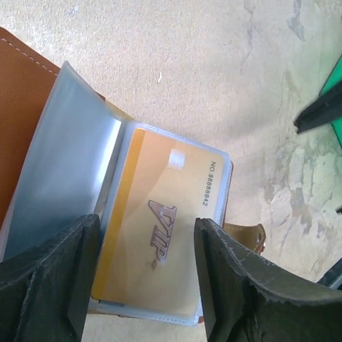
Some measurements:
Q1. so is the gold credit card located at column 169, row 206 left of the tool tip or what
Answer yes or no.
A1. no

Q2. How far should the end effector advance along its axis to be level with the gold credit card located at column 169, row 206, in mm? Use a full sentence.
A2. The approach-axis offset between the TCP and the gold credit card located at column 169, row 206 is 11 millimeters.

